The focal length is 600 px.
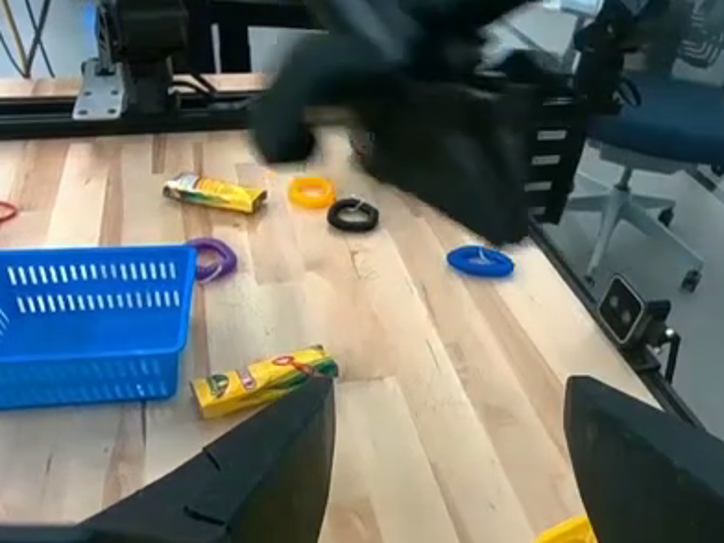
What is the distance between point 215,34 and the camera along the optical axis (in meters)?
1.025

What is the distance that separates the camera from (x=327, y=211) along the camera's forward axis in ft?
1.982

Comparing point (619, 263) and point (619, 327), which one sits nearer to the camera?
point (619, 327)

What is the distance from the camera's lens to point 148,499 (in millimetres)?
62

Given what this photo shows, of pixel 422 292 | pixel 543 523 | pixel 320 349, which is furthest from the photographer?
pixel 422 292

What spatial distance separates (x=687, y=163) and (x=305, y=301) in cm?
153.9

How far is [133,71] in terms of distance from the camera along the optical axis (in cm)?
69.4

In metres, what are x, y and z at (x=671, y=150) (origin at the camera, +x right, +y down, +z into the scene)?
(0.867, -0.339, 1.630)

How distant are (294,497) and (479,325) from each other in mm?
425

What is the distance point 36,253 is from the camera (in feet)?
1.456

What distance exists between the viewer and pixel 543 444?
1.303 ft

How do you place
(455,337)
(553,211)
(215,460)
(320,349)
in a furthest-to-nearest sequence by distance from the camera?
1. (553,211)
2. (455,337)
3. (320,349)
4. (215,460)

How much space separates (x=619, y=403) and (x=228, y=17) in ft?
3.549

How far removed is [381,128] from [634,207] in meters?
2.040

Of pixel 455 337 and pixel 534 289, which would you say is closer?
pixel 455 337

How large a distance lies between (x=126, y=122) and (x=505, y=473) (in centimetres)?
58.0

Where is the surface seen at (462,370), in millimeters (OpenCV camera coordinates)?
(77, 75, 448)

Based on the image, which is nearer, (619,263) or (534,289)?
(534,289)

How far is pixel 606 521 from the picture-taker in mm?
87

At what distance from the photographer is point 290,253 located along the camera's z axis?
1.818ft

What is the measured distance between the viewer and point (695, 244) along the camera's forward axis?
214.4 cm

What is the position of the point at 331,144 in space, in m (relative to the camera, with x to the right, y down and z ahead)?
(-0.035, -0.151, 0.728)
